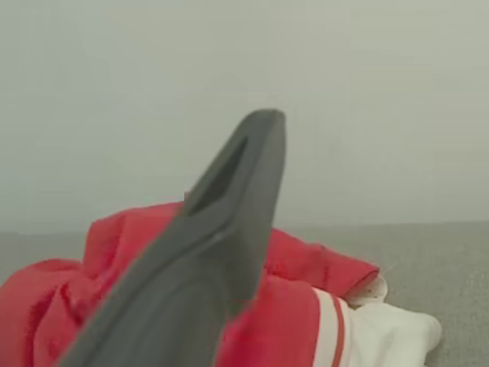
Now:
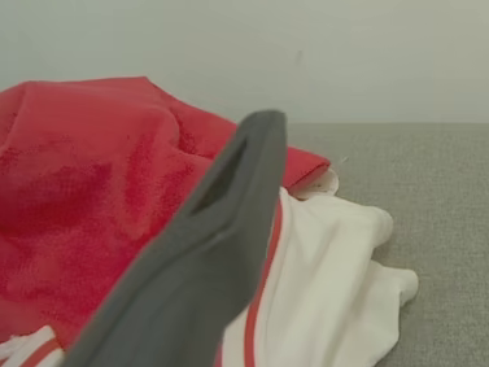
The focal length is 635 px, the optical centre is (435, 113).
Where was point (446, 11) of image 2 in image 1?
[478, 113]
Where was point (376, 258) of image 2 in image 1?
[428, 364]
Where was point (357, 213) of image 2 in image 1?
[408, 320]
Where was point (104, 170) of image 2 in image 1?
hidden
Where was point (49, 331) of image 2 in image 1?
out of view
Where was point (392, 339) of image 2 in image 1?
out of view
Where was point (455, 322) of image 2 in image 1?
out of view
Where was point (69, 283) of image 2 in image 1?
out of view
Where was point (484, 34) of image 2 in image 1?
out of view
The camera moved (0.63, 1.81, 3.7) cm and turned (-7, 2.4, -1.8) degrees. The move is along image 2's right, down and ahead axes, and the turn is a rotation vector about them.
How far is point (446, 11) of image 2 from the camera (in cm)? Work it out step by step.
Match in image 1: (478, 113)
Lens distortion: small
Without the rotation = (478, 113) rotated by (7, -2.4, 1.8) degrees = (453, 36)
Shift in y = 36 - 11 = 25 px
Pixels from centre = 36 - 113 = -77 px
Depth = (focal length · move down - pixels from centre · move ahead) / shift = (635 · 1.81 - (-77) · 3.7) / 25 = (1149.35 - (-284.9)) / 25 = 1434.25 / 25 = 57.4 cm
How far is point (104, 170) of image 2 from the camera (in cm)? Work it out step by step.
Match in image 1: hidden, so can't triangulate
Depth ≈ 22.9 cm
